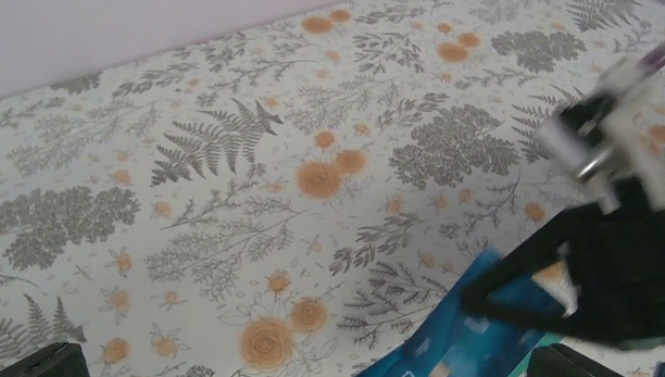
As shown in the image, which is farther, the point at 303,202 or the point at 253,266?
the point at 303,202

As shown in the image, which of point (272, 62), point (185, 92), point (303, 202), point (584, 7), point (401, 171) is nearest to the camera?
point (303, 202)

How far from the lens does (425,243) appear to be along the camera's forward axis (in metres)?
0.436

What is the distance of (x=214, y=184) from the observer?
45.5 centimetres

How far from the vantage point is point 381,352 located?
37.0cm

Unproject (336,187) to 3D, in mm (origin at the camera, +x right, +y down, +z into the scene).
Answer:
(3, -1, 467)

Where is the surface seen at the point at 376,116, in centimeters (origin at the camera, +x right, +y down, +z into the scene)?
(4.8, -8.0, 53.4)

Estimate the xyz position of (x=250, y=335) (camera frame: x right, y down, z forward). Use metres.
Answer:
(-0.065, 0.116, 0.366)

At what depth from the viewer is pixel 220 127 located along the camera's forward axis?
0.502m

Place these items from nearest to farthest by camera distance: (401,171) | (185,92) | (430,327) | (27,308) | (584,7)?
(430,327)
(27,308)
(401,171)
(185,92)
(584,7)

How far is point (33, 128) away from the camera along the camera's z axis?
0.475 meters

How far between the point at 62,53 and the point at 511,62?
0.541 m

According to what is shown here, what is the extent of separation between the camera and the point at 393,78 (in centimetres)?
57.8

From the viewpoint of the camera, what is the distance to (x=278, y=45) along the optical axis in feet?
1.964

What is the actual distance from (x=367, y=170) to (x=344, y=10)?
288mm

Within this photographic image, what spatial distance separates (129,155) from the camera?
46.6cm

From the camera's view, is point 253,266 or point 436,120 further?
point 436,120

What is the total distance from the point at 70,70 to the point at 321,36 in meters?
0.309

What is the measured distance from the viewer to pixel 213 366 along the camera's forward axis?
34.8 centimetres

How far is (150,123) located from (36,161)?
0.118 metres

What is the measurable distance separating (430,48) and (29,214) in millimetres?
500

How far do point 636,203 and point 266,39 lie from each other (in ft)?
1.610

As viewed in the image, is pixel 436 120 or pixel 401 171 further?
pixel 436 120
